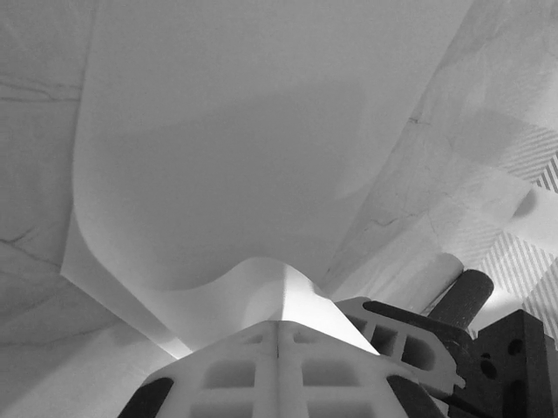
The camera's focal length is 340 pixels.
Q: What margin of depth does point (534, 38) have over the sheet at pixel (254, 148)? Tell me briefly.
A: In this image, point (534, 38) is behind the sheet at pixel (254, 148) by roughly 0.095 m.
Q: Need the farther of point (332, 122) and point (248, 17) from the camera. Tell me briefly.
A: Between point (332, 122) and point (248, 17), the greater distance from the camera belongs to point (332, 122).
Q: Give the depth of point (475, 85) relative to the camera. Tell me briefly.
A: The distance between the lens and point (475, 85) is 0.155 m.
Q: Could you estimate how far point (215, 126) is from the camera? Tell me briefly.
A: Point (215, 126) appears at a camera distance of 0.071 m.
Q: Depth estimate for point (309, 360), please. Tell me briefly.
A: From the lens, point (309, 360) is about 0.070 m away.
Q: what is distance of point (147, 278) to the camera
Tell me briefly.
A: In this image, the depth of point (147, 278) is roughly 0.079 m.
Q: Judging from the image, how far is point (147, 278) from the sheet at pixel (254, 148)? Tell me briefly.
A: The distance from point (147, 278) to the sheet at pixel (254, 148) is 0.039 m.
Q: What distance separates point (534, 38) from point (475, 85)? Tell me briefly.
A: Going straight from point (534, 38) to point (475, 85) covers 0.058 m.
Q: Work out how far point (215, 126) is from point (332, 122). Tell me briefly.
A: The actual distance between point (215, 126) and point (332, 122) is close to 0.039 m.
